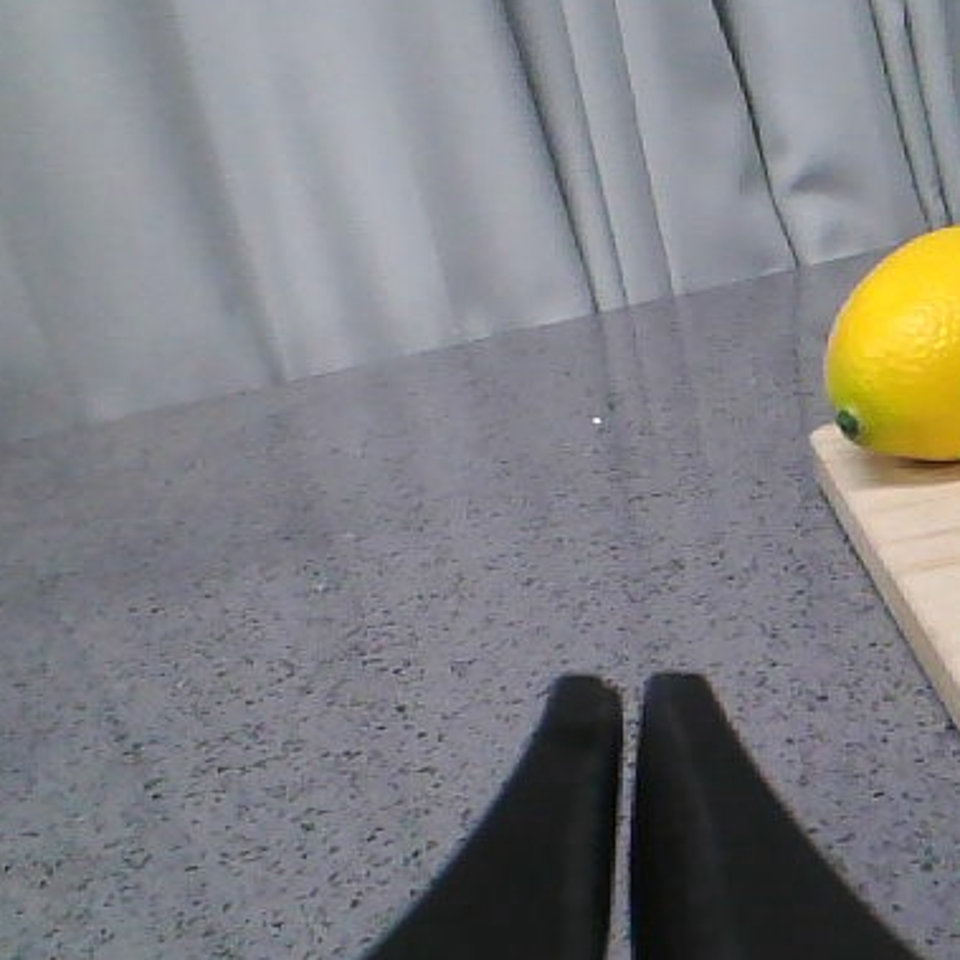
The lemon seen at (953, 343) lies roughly 25.9 centimeters from the fingertips.
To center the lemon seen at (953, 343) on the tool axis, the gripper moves 9.4 centimeters right and 3.5 centimeters down.
